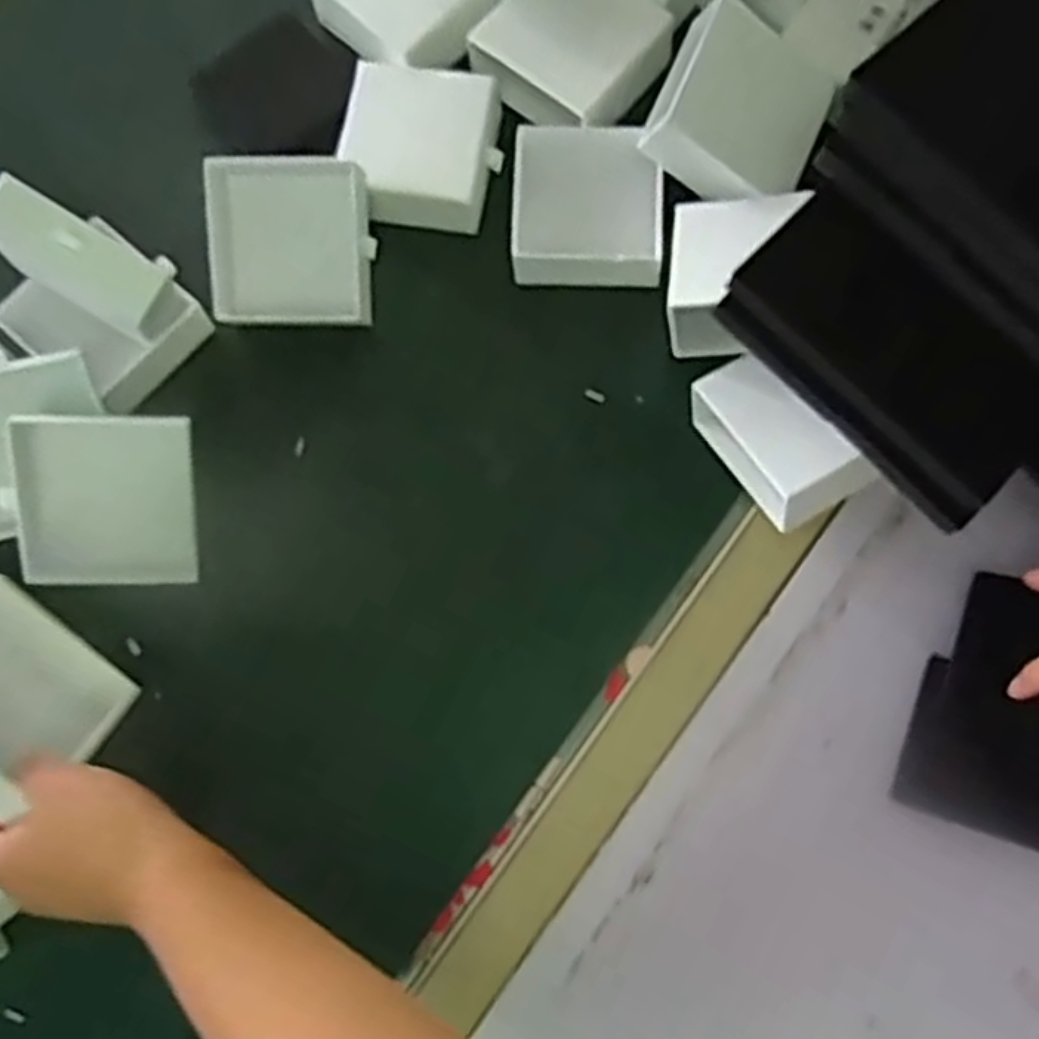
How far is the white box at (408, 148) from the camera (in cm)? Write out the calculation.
Endpoints: (420, 69), (421, 230)
Real size ≈ 10.0 cm
Apparent size = √((421 - 420)² + (230 - 69)²) = 161 px
Focal length ≈ 960 px
Distance from the camera = focal length · real size / apparent size = 960 · 10.0 / 161 = 59.6 cm
